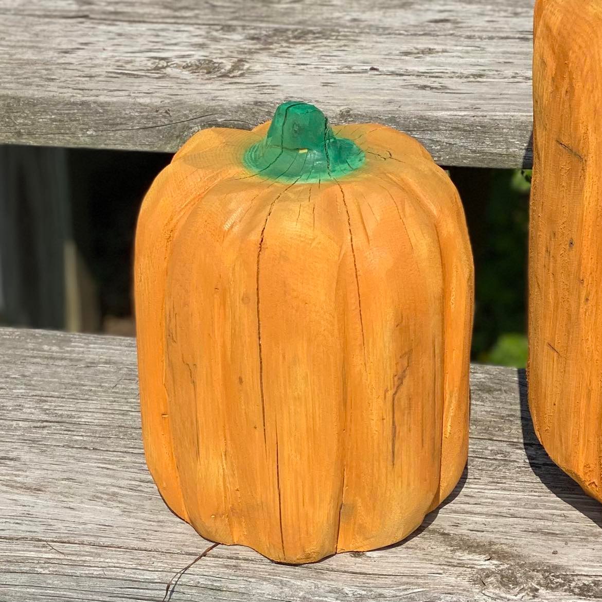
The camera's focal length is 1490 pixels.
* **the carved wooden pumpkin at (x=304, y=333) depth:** 780 mm
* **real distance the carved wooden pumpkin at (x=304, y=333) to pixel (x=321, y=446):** 69 mm
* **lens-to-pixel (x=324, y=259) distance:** 772 mm
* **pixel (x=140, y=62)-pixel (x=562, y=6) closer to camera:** pixel (x=562, y=6)
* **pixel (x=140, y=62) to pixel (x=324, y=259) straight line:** 407 mm
